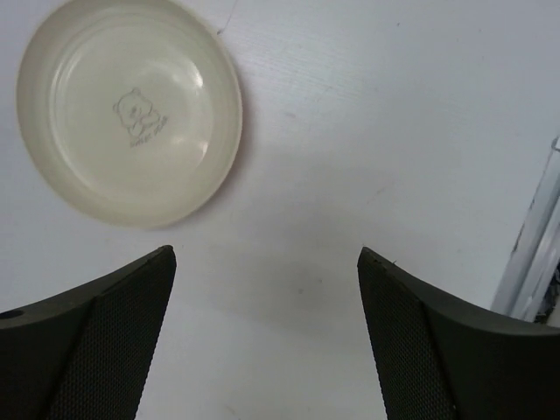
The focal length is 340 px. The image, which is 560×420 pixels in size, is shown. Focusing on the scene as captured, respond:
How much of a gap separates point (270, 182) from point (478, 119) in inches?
7.92

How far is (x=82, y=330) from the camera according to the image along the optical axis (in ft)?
0.260

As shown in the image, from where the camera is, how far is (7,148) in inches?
13.13

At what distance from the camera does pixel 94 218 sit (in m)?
0.320

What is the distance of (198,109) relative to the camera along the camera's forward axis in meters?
0.320

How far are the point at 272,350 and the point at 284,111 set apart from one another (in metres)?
0.245

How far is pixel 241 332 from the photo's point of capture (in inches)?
14.26

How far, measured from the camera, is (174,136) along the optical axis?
0.325m

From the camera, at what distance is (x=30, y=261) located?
0.355 m

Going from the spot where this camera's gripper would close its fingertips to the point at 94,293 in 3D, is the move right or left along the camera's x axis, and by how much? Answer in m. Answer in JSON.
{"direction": "left", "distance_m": 0.044}

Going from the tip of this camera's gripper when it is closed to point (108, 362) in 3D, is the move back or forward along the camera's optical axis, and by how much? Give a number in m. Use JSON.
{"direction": "back", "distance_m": 0.058}

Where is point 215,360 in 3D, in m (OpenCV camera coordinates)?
(-0.070, 0.158, 0.370)

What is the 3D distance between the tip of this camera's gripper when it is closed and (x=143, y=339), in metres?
0.058

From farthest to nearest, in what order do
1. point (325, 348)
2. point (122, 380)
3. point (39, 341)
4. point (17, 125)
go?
1. point (325, 348)
2. point (17, 125)
3. point (122, 380)
4. point (39, 341)

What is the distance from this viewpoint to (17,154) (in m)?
0.334

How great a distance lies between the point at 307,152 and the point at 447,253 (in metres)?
0.171

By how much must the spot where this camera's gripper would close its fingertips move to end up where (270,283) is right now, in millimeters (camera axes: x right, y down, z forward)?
(-3, 54, 201)

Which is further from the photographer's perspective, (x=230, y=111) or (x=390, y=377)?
(x=230, y=111)

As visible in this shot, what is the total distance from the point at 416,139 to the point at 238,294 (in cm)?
23.1

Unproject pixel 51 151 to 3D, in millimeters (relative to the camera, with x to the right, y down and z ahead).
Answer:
(-224, -62, 331)

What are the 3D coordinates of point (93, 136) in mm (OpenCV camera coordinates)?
(-180, -76, 328)

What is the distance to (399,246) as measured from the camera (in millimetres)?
339

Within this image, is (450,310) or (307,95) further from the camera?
(307,95)

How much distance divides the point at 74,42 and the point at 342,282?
1.110 ft

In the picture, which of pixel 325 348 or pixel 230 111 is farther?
pixel 325 348

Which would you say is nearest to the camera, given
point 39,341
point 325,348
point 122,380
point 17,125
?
point 39,341

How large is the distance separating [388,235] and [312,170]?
99 mm
